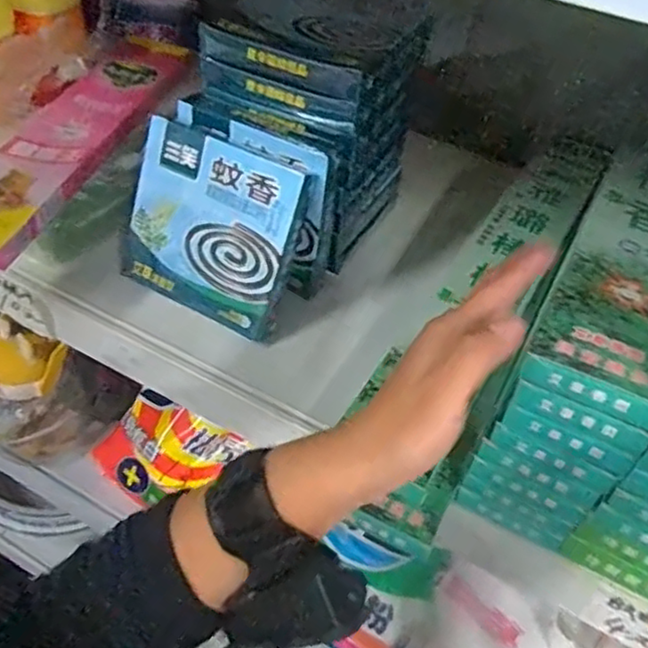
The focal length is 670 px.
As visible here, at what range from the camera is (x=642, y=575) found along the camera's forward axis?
0.400 meters

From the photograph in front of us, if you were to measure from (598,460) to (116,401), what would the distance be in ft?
2.092

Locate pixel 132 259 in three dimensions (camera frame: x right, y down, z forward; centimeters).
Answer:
(-15.7, -5.3, 54.7)

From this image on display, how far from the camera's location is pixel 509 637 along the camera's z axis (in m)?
0.525

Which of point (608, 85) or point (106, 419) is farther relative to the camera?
point (106, 419)

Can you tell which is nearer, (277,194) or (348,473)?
(348,473)

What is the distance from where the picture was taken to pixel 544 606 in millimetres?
518

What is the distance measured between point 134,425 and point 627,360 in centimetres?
56.6

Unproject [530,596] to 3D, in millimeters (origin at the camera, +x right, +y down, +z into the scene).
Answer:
(159, 210, 514)

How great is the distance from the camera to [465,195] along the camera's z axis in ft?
2.285

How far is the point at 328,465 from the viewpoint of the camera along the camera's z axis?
29.8 cm

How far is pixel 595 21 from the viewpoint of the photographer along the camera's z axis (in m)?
0.636

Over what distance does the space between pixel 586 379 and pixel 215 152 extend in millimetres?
303

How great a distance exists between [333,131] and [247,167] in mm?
70

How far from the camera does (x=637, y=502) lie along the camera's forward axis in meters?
0.364

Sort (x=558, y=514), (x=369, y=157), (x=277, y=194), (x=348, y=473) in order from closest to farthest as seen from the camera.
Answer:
(x=348, y=473) → (x=558, y=514) → (x=277, y=194) → (x=369, y=157)

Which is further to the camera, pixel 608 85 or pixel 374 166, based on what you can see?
pixel 608 85

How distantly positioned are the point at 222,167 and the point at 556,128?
0.380m

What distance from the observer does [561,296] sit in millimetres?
368

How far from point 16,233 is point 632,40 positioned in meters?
0.580

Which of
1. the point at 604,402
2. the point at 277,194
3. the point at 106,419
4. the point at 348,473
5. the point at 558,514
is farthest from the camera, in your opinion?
the point at 106,419

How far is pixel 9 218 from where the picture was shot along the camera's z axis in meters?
0.464

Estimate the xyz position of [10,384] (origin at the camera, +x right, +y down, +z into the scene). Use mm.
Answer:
(-344, 66, 731)
